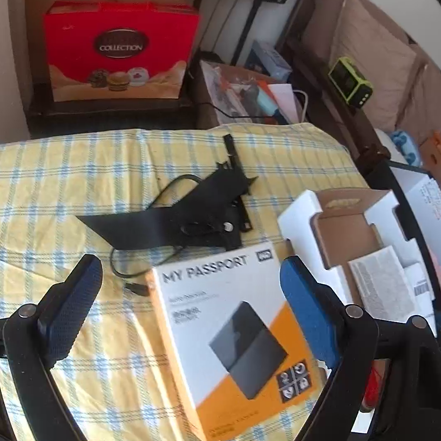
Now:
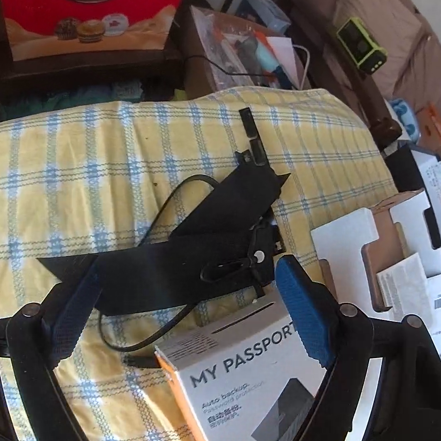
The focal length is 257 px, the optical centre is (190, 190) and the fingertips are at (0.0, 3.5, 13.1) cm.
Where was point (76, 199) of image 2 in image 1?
[106, 183]
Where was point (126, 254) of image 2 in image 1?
[135, 213]
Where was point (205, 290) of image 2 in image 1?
[184, 239]
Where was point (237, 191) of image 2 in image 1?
[213, 185]
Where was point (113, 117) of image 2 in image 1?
[134, 138]
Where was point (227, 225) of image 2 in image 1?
[204, 204]
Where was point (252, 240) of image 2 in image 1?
[222, 214]
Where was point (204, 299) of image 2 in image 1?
[184, 245]
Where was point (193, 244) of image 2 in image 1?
[178, 209]
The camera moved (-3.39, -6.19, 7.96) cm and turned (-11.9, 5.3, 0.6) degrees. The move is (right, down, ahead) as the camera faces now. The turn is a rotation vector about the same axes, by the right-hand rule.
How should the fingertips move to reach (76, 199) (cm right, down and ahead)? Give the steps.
In image 1: (106, 183)
Lens distortion: small
With the camera's turn undone = (106, 183) rotated by (11.9, -5.3, -0.6) degrees = (76, 128)
Parallax in y = 128 - 199 = -71 px
Pixels from centre = 128 - 190 = -62 px
Depth = (focal length * move down - pixels from centre * move ahead) / parallax = (257 * (-6.19) - (-62) * 7.96) / (-71) = (-1590.83 - (-493.52)) / (-71) = -1097.31 / (-71) = 15.5 cm
Right of the camera ~ -7.4 cm
Down from the camera ~ 0.6 cm
From the fingertips = (right, down, depth) - fingertips = (-7.4, 0.6, 15.5) - (0.0, 3.5, 13.1) = (-7.4, -2.9, 2.4) cm
Is that point where the fingertips would close? no
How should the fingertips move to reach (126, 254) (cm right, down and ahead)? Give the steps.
In image 1: (135, 213)
Lens distortion: small
With the camera's turn undone = (135, 213) rotated by (11.9, -5.3, -0.6) degrees = (109, 160)
Parallax in y = 160 - 254 = -94 px
Pixels from centre = 160 - 190 = -30 px
Depth = (focal length * move down - pixels from centre * move ahead) / parallax = (257 * (-6.19) - (-30) * 7.96) / (-94) = (-1590.83 - (-238.8)) / (-94) = -1352.03 / (-94) = 14.4 cm
Right of the camera ~ -3.8 cm
Down from the camera ~ 3.8 cm
From the fingertips = (right, down, depth) - fingertips = (-3.8, 3.8, 14.4) - (0.0, 3.5, 13.1) = (-3.8, 0.3, 1.3) cm
Is that point where the fingertips would close? maybe
